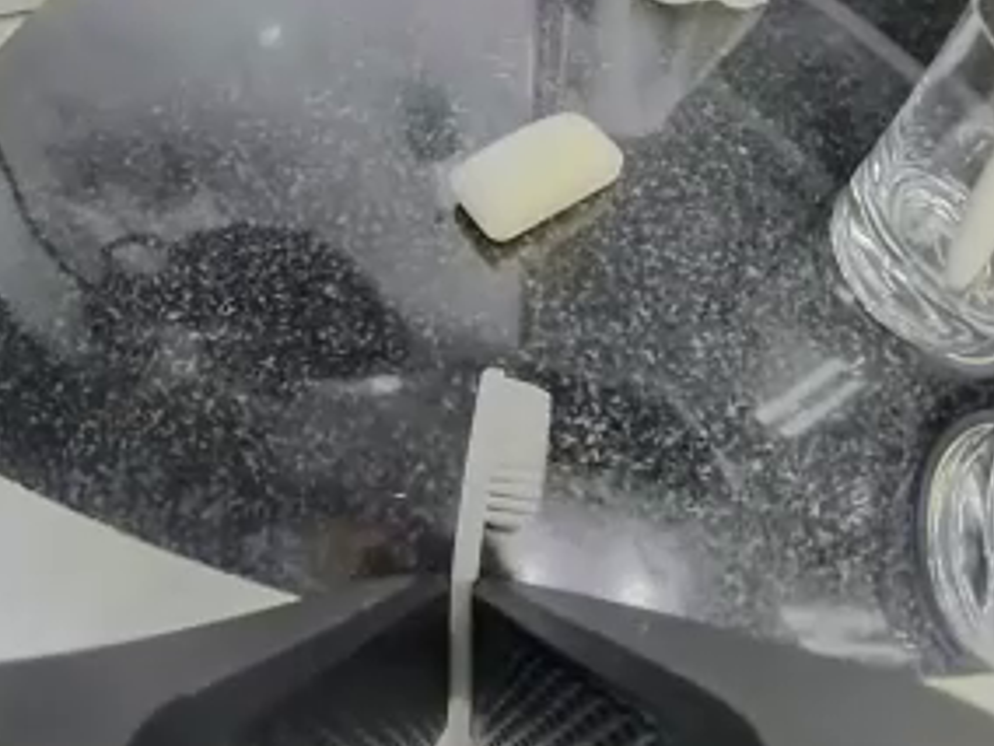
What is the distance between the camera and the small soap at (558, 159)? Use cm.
17.0 cm
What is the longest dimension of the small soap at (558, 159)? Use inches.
2.1 in
